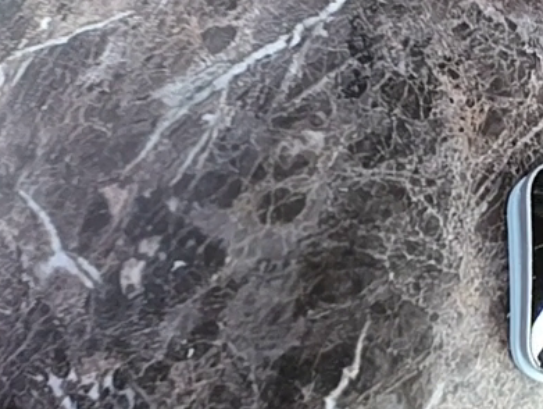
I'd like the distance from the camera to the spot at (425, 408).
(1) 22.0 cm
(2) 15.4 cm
(2)
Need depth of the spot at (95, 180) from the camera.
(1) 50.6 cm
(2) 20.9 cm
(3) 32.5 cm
(2)
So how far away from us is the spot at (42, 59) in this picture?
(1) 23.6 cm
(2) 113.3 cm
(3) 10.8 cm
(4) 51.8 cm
(1)
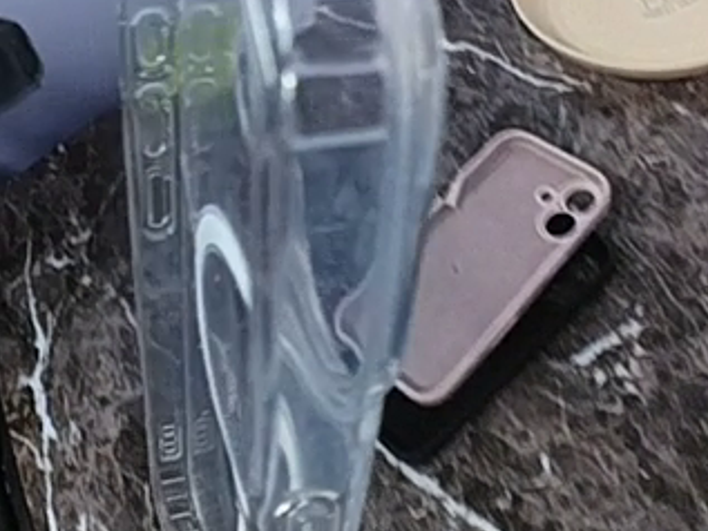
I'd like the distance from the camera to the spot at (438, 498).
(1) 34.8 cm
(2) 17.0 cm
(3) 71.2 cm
(1)
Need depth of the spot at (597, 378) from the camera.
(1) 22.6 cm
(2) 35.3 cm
(2)
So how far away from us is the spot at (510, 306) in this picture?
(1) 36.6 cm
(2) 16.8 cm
(1)
